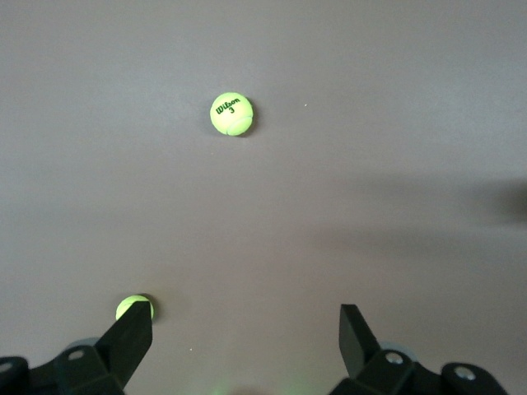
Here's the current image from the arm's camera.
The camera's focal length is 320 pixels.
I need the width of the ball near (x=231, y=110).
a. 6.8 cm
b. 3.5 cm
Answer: a. 6.8 cm
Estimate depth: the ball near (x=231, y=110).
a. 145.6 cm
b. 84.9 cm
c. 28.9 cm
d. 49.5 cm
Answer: d. 49.5 cm
